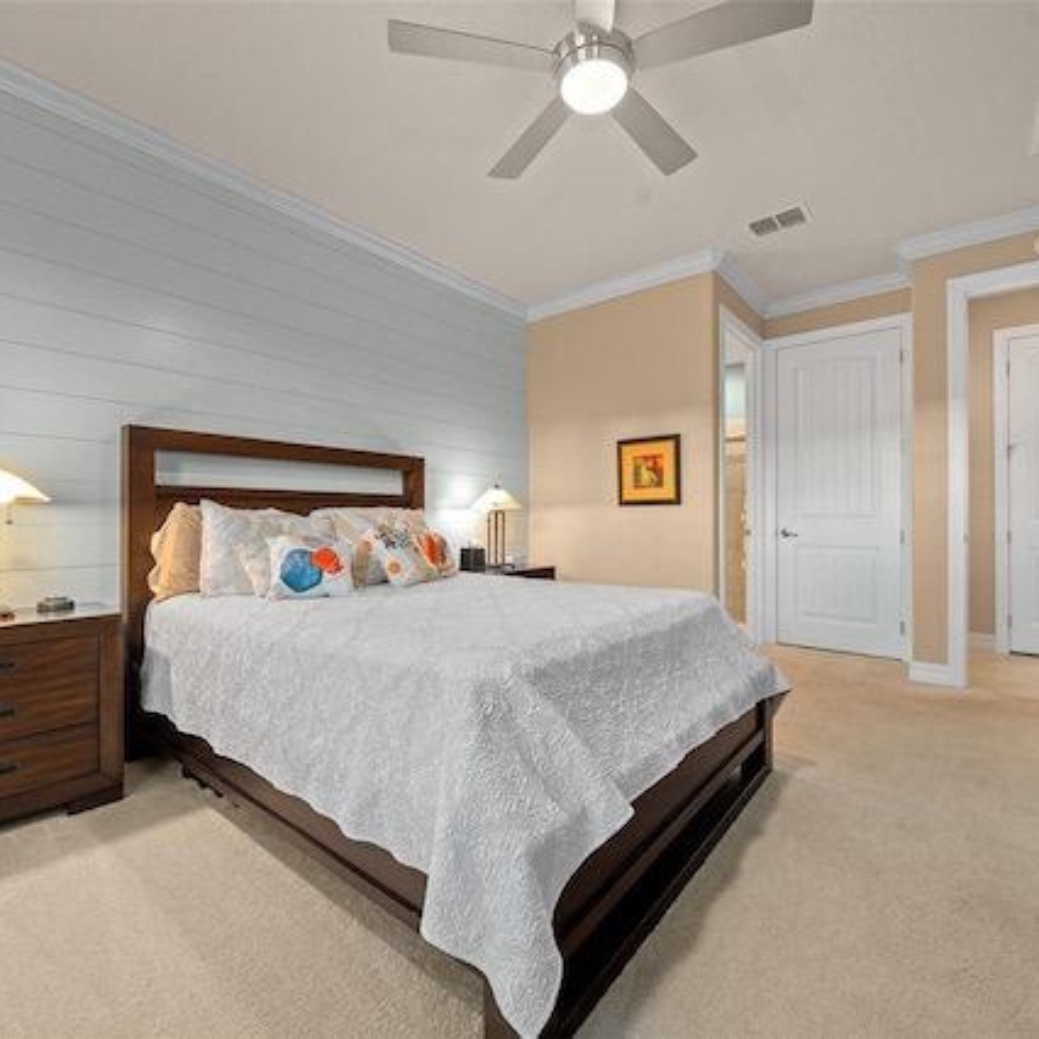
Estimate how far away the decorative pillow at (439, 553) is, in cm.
317.8
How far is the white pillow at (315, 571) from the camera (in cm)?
245.7
